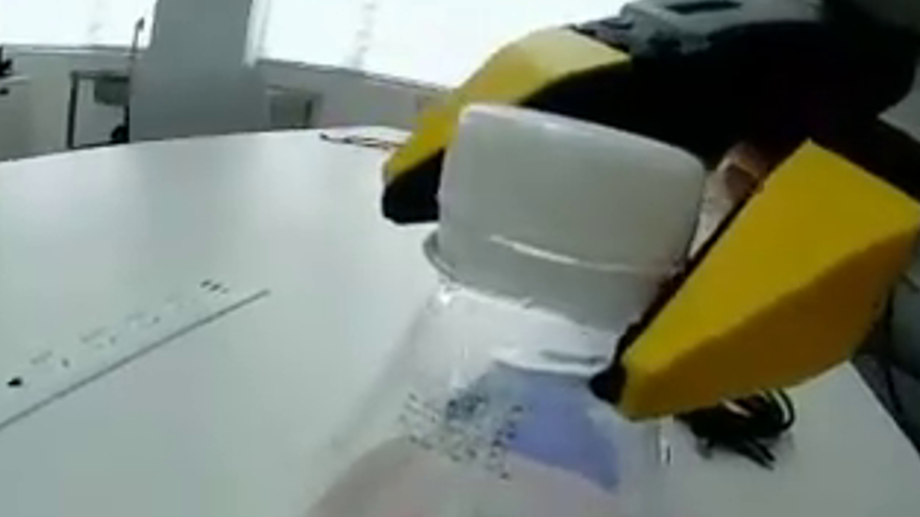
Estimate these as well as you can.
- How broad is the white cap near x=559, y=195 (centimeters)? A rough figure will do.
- 3 cm
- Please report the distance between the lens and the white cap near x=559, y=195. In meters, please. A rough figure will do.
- 0.07 m
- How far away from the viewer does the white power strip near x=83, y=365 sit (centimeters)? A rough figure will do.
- 31 cm
